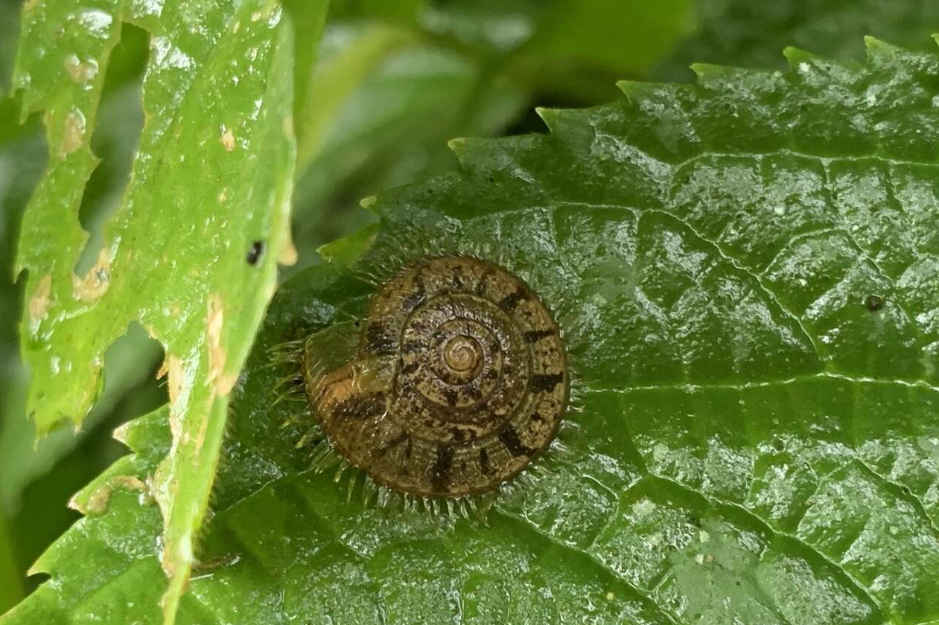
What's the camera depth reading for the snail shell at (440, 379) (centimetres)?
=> 12.9
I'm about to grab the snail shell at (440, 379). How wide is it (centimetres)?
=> 1.8
